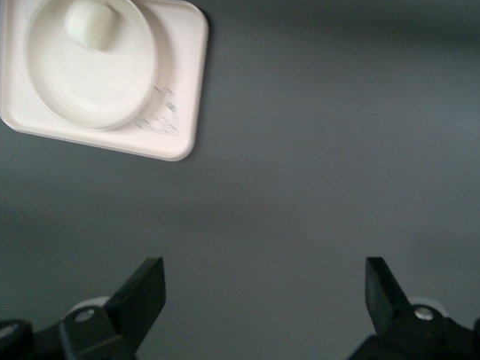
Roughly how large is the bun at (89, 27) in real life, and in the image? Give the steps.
True span ~ 6.6 cm
Endpoints: (82, 45), (99, 2)
Apparent span = sqrt((99 - 82)**2 + (45 - 2)**2) = 46 px
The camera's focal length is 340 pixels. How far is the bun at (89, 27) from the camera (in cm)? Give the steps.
Depth = focal length * true span / apparent span = 340 * 6.6 / 46 = 48.8 cm
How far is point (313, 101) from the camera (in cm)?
47.7
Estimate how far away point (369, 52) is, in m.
0.46
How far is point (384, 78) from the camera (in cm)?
46.3
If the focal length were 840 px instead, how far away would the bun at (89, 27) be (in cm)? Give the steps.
Depth = focal length * true span / apparent span = 840 * 6.6 / 46 = 120.5 cm
